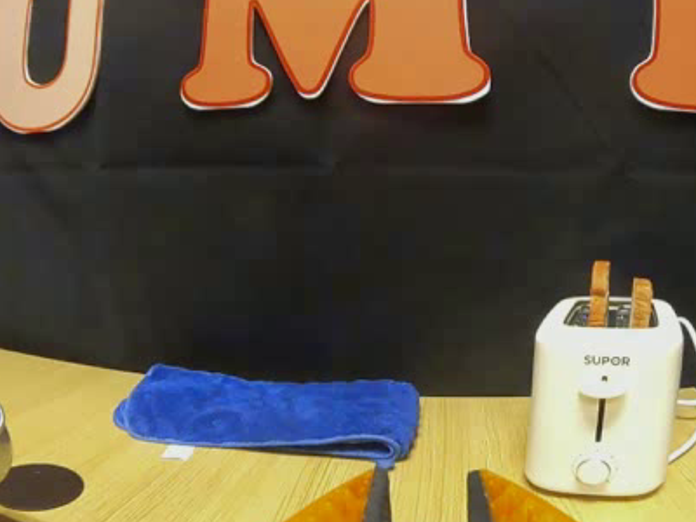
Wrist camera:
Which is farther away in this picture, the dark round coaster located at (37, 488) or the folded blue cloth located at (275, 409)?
the folded blue cloth
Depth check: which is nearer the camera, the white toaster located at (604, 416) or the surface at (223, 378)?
the white toaster located at (604, 416)
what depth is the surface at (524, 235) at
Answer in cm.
~57.1 cm
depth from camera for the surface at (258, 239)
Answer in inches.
~25.3 in
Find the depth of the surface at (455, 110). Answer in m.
~0.552 m
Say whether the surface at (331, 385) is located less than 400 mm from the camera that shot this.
no
